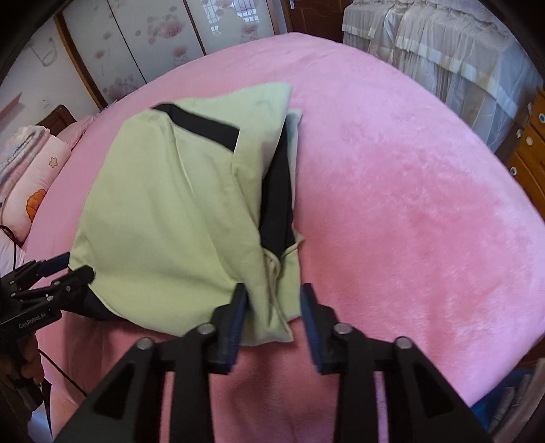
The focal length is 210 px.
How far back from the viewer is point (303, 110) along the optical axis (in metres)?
0.250

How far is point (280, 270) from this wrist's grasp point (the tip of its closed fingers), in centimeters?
1.6

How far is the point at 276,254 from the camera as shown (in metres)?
0.138

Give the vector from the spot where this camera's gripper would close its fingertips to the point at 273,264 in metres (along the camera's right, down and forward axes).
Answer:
(-0.001, -0.017, 0.005)

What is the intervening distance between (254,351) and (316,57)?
2.072ft

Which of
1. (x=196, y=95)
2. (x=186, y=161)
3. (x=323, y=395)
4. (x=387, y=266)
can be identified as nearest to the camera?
(x=323, y=395)

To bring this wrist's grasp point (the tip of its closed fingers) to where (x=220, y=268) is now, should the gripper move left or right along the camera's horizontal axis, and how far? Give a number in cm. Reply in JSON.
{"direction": "left", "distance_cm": 3.7}

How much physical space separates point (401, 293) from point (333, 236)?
0.068 m

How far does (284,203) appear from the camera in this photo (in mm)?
158

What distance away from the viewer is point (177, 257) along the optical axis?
0.469 feet

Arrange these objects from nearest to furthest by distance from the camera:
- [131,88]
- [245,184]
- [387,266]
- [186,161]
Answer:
[387,266]
[245,184]
[186,161]
[131,88]

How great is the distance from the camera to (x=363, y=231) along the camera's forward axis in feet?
0.496

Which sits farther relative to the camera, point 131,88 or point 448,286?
point 131,88

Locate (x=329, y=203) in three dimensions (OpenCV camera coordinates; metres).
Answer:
(0.047, -0.027, 0.170)

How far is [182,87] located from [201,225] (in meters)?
0.669

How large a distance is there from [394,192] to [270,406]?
19.5 cm

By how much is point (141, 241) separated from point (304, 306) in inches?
5.47

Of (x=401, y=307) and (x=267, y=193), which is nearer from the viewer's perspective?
(x=401, y=307)

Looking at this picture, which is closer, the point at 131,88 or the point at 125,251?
the point at 125,251

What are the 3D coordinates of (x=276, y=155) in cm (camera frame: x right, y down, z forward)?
(0.3, -7.4, 18.3)

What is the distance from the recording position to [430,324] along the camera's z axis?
10.4 centimetres

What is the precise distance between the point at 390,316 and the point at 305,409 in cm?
8.4

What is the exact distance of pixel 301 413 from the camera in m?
0.097

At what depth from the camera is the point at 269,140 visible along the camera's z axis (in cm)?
17.5

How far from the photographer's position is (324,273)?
142 millimetres

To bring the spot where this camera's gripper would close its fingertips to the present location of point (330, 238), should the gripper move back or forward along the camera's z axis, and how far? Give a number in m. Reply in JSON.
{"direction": "forward", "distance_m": 0.026}

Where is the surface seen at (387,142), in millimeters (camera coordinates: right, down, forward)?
(129, -104, 193)
